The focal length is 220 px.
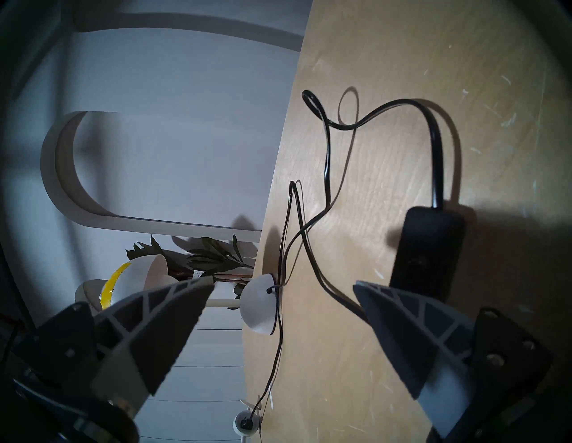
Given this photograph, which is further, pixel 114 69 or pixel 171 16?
pixel 171 16

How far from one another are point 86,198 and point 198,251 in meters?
1.008

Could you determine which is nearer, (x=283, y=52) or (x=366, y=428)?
(x=366, y=428)

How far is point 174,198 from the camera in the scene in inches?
63.21

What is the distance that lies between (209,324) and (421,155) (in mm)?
2550

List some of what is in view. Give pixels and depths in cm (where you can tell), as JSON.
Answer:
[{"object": "thin black cable", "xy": [433, 145]}, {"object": "switch", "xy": [428, 251], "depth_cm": 9.1}]

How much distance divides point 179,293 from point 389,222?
130mm

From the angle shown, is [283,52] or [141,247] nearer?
[283,52]

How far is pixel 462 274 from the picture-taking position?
9.0 centimetres

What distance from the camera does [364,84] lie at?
0.586 ft

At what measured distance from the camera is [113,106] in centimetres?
110.8

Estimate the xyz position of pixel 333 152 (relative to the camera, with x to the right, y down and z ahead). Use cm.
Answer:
(5.3, -7.2, 22.7)

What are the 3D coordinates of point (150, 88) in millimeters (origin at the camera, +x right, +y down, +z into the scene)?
(-763, -760, 1116)

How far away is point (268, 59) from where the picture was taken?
45.53 inches

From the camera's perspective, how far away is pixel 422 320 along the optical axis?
67mm

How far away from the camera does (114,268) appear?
1.553m

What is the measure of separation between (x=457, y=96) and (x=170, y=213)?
6.030 ft

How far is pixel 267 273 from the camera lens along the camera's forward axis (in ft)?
1.450
